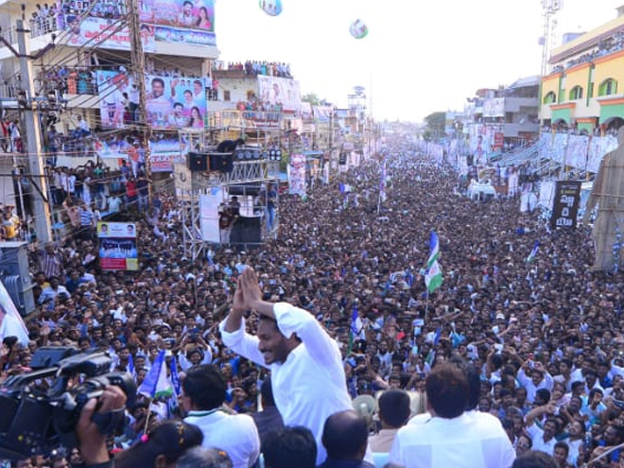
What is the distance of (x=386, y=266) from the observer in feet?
45.4

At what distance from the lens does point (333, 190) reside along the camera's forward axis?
32.1 m

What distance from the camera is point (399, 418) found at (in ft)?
11.8

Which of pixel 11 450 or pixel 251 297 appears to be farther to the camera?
pixel 251 297

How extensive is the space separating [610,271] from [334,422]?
12.9 meters

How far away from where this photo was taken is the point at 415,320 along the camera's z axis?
9.68 metres

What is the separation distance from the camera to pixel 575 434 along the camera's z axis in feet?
17.1

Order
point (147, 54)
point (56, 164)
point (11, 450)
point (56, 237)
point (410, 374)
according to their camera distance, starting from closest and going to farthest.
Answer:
point (11, 450)
point (410, 374)
point (56, 237)
point (56, 164)
point (147, 54)

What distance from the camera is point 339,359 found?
129 inches

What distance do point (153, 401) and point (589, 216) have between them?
11818 millimetres

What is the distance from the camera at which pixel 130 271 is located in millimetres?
13757

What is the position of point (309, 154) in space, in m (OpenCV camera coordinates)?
(-0.05, -4.92, 35.55)

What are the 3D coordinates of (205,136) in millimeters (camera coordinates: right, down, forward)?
(-4598, -4342, 26007)

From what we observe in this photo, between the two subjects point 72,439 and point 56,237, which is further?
point 56,237

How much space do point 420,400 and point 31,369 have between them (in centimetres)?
376

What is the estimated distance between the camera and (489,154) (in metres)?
41.9

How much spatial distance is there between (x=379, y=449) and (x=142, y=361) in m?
5.28

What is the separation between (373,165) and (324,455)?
50230 mm

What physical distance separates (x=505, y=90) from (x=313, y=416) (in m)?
52.4

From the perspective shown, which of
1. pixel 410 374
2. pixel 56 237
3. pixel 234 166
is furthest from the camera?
pixel 234 166

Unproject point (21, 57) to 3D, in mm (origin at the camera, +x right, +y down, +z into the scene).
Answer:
(-6143, -3804, 12903)

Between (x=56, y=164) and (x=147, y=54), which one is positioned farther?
(x=147, y=54)

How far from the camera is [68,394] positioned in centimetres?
181
